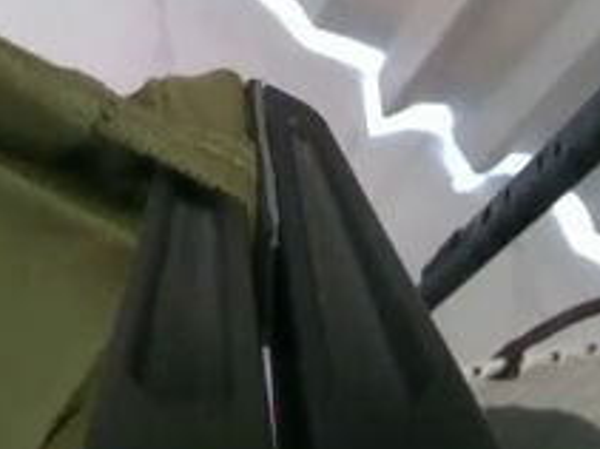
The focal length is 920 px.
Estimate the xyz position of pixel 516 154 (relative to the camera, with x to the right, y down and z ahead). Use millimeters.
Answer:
(330, -111, 1501)

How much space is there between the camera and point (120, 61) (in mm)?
1412

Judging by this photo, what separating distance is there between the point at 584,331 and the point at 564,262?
732 millimetres

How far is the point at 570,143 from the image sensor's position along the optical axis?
2.158 feet

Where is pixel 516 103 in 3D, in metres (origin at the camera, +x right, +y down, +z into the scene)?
(0.317, -0.183, 1.432)

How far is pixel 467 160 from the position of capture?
154.2 cm

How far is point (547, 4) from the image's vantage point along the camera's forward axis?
1326mm

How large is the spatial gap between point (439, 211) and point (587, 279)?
25.3 centimetres

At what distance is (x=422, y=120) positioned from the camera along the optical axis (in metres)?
1.550

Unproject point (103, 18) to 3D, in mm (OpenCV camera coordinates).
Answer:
(-316, -331, 1445)

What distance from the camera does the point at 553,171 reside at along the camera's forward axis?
67.8 centimetres

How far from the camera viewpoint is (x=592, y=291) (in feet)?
4.973

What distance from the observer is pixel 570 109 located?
1.409 m

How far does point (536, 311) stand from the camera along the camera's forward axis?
4.780 feet
